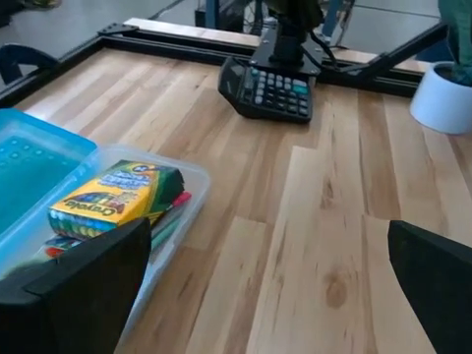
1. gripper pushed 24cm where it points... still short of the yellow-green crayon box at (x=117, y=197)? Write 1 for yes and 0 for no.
0
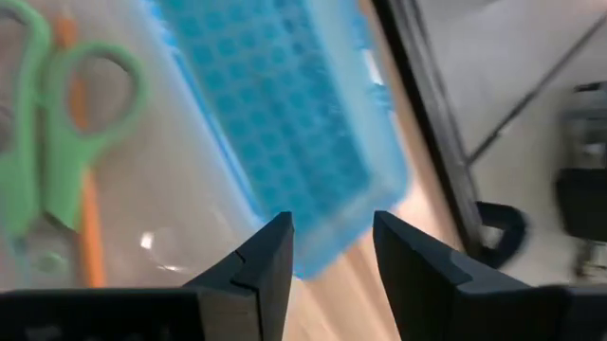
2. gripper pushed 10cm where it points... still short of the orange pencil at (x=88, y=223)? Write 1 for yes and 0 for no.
0
